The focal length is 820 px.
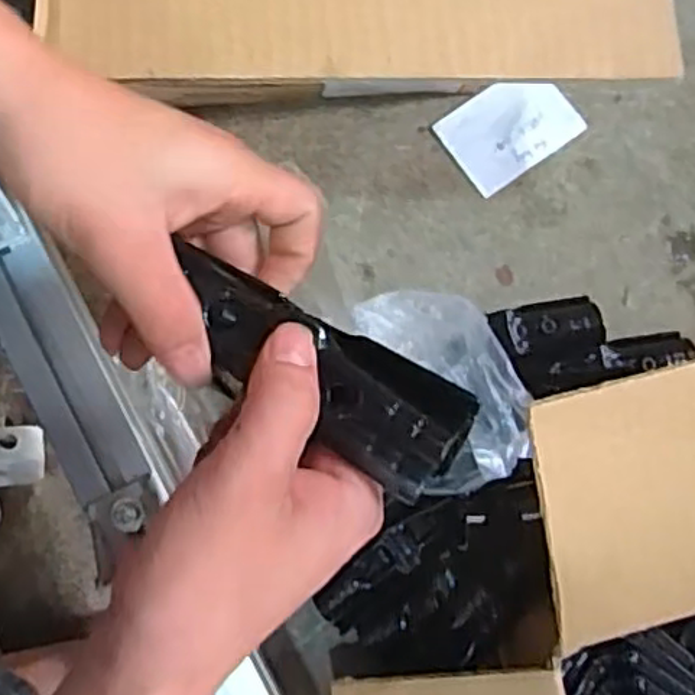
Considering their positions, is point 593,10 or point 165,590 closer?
point 165,590

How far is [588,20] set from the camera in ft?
1.062

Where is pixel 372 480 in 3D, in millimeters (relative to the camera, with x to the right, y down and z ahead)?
(7, 43, 297)

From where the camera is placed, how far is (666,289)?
609mm

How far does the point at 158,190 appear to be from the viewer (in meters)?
0.274

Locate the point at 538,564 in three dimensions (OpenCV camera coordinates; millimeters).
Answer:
(110, 122, 522)

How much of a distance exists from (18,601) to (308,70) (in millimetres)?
417

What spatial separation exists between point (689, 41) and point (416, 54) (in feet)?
1.215

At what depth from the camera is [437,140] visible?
600 mm

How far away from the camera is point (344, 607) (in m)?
0.548

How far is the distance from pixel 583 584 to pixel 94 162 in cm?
30.7

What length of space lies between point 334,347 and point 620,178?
386mm

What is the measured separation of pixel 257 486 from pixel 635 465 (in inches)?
8.44

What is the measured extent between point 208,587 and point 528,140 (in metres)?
0.445

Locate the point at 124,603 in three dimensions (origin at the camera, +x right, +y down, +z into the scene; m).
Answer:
(-0.073, 0.080, 0.280)

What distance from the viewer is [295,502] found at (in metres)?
0.279

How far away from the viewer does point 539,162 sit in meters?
0.606

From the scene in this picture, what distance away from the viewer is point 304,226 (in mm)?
315

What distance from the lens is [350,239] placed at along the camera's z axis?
1.981 ft
